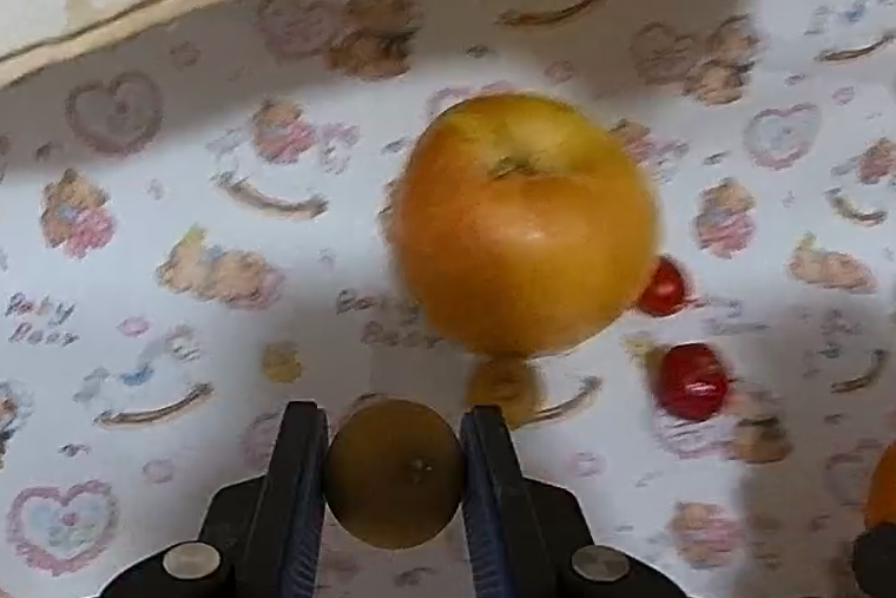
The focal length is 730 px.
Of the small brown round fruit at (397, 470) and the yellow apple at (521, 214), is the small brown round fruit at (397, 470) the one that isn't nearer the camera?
No
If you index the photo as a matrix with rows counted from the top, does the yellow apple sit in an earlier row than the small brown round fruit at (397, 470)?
Yes
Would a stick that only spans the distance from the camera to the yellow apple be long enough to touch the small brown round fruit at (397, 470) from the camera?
Yes
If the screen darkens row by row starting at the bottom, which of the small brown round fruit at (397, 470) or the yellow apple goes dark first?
The small brown round fruit
